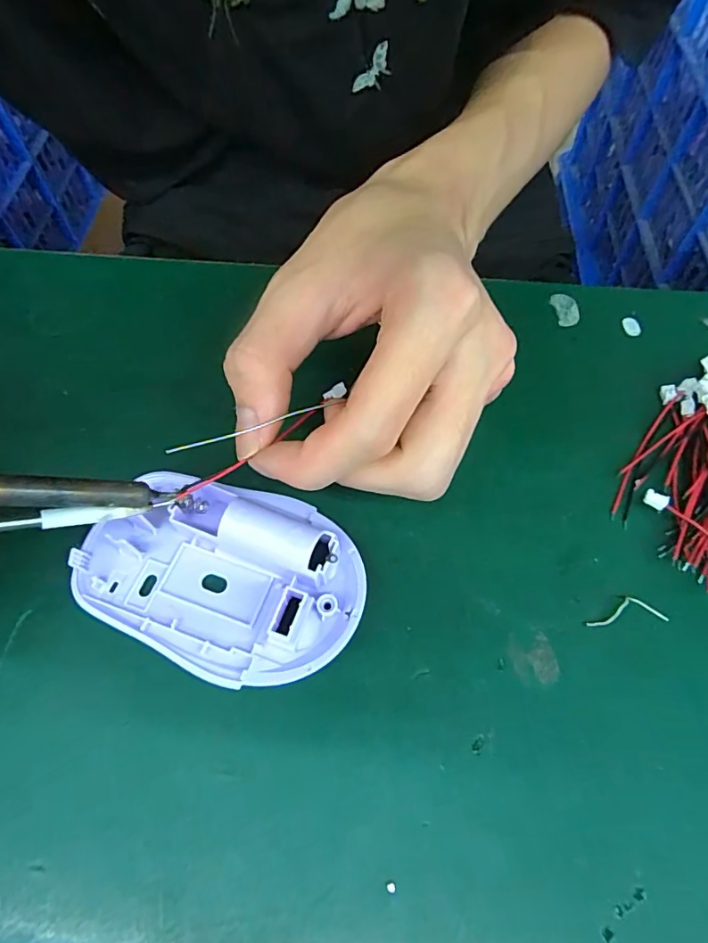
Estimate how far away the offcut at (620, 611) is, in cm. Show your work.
Opposite edges: (584, 624), (668, 617)
Real span ≈ 2.7 cm
Span in the image = √((668 − 584)² + (624 − 617)²) = 84 px
Focal length ≈ 500 px
Distance from the camera = focal length × real span ÷ span in the image = 500 × 2.7 ÷ 84 = 16.1 cm
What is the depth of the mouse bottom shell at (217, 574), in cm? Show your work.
Opposite edges: (69, 586), (366, 586)
Real span ≈ 9.7 cm
Span in the image = 366 − 69 = 297 px
Distance from the camera = focal length × real span ÷ span in the image = 500 × 9.7 ÷ 297 = 16.3 cm
